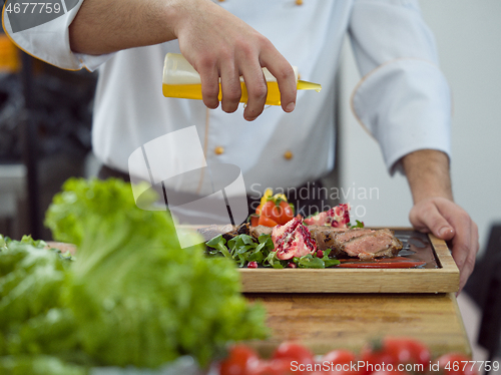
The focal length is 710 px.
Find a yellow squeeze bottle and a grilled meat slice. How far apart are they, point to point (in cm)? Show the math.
Yellow squeeze bottle: pixel (192, 85), depth ≈ 88.6 cm
Grilled meat slice: pixel (356, 242), depth ≈ 95.1 cm
Gap in the image plane ≈ 29.1 cm
Depth gap = 95.1 - 88.6 = 6.5 cm
Distance = √(gap in the image plane² + depth gap²) = √(29.1² + 6.5²) = 29.8 cm
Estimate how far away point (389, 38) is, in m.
1.267
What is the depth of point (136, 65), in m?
1.225
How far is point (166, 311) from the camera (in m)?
0.590
